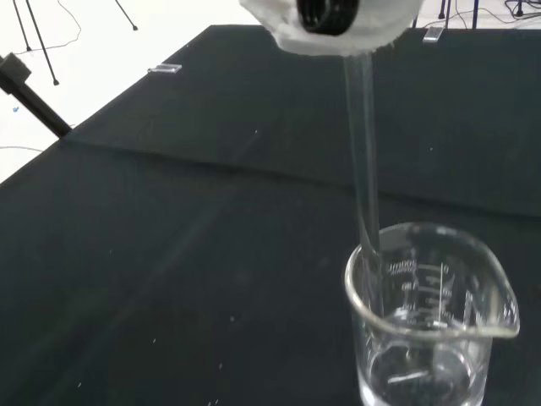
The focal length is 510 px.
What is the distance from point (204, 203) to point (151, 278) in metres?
0.091

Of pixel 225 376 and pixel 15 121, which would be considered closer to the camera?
pixel 225 376

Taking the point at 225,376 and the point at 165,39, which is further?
the point at 165,39

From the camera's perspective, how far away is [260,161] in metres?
0.494

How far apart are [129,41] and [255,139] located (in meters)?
2.593

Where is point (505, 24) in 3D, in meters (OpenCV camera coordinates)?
(1.034, -0.799, 2.323)

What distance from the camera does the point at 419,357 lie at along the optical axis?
248 mm

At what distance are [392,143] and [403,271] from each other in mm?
240

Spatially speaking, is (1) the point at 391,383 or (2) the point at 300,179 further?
(2) the point at 300,179

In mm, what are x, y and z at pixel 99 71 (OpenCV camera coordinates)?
(-873, -667, 2616)

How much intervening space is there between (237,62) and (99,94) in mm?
1922

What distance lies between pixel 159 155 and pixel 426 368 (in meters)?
0.361

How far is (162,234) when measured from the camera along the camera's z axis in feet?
1.420

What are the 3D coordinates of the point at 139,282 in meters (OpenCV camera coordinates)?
(-0.101, 0.060, 0.394)

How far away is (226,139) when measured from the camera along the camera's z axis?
535 mm

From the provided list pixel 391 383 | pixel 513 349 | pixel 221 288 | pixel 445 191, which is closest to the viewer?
pixel 391 383

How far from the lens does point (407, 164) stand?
1.493 ft

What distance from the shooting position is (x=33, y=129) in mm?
2190

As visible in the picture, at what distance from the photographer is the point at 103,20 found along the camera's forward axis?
10.477 feet

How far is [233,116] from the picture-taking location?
0.572m

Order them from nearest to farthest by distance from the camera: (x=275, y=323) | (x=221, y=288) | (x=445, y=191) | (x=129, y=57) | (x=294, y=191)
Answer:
1. (x=275, y=323)
2. (x=221, y=288)
3. (x=445, y=191)
4. (x=294, y=191)
5. (x=129, y=57)

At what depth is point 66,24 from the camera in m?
3.267

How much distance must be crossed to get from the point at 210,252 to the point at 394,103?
0.855 feet
